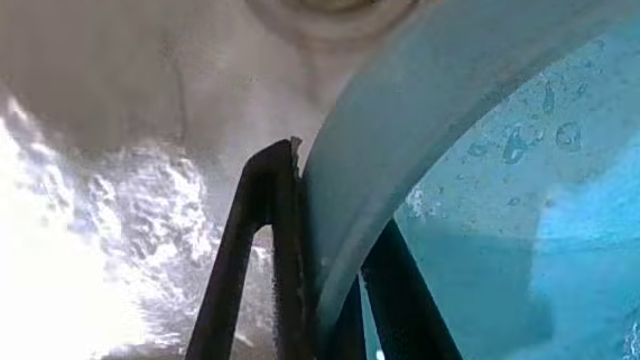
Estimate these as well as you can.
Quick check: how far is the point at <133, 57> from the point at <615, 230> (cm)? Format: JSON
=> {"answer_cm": 27.6}
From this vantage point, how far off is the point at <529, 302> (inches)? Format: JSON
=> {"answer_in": 6.8}
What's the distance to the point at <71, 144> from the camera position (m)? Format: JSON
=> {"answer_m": 0.370}
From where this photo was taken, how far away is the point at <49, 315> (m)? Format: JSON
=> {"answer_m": 0.368}
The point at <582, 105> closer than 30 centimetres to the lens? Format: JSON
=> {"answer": true}
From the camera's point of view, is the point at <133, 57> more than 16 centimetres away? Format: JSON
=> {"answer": true}
